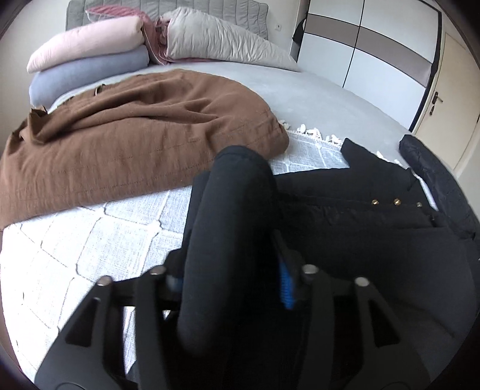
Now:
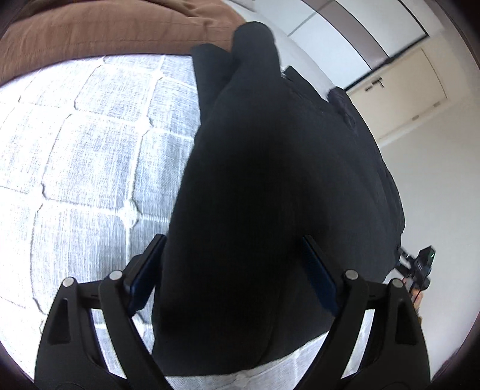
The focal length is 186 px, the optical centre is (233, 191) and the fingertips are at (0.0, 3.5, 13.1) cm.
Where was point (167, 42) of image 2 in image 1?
[163, 177]
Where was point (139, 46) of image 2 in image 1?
[134, 188]
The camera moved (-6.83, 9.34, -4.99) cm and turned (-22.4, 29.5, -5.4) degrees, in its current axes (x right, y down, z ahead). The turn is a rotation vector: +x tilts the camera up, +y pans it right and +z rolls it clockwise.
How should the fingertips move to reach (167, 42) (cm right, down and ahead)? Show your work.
Same point in image 1: (163, 177)
Lens distortion: too large to triangulate
Depth ~ 15.8 cm
Right of the camera ~ -7.9 cm
Down from the camera ~ -17.9 cm
Offset = (right, down, depth) - fingertips = (-7.9, -17.9, 15.8) - (0.0, 3.5, 13.1) = (-7.9, -21.4, 2.7) cm
Between the fingers? no
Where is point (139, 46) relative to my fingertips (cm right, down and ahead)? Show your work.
Same point in image 1: (134, 188)
Lens distortion: too large to triangulate
Depth ~ 13.9 cm
Right of the camera ~ -10.4 cm
Down from the camera ~ -16.3 cm
Offset = (right, down, depth) - fingertips = (-10.4, -16.3, 13.9) - (0.0, 3.5, 13.1) = (-10.4, -19.8, 0.8) cm
Between the fingers? no
